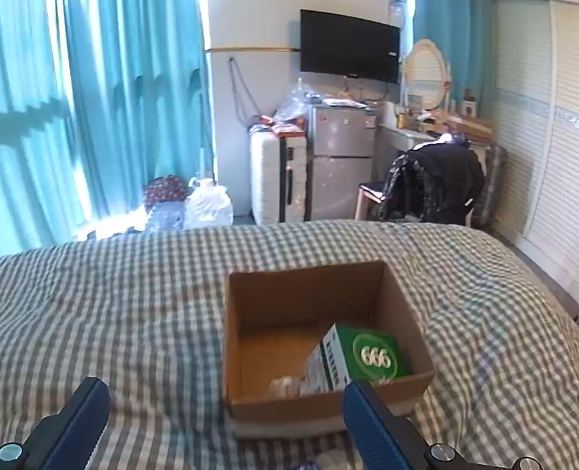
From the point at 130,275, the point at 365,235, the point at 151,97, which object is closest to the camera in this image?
the point at 130,275

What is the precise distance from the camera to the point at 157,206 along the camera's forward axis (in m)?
2.05

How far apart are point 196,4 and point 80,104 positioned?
3.270 feet

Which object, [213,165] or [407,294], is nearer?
[407,294]

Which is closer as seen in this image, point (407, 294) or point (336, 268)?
point (336, 268)

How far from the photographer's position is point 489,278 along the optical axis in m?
0.59

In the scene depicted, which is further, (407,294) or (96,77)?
(96,77)

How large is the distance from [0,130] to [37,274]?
0.93m

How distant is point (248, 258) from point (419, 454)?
0.56m

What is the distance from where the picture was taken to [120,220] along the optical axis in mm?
2209

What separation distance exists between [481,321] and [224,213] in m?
1.43

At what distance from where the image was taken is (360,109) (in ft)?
6.37

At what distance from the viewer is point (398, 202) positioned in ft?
4.73

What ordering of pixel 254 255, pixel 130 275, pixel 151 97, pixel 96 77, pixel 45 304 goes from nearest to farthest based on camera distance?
pixel 45 304
pixel 130 275
pixel 254 255
pixel 96 77
pixel 151 97

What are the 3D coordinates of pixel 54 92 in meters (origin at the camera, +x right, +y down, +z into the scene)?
(-1.304, -0.917, 1.546)

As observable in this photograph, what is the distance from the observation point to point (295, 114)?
199.8cm

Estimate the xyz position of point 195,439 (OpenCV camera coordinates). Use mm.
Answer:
(-105, 240, 342)

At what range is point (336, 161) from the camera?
6.648 feet

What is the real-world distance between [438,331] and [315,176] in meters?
1.62

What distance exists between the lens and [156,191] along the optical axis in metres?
2.12

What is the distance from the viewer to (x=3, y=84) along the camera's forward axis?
0.95 metres

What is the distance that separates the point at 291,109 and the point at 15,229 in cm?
162.5

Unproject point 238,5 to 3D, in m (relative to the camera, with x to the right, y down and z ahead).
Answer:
(-0.237, -1.474, 1.806)
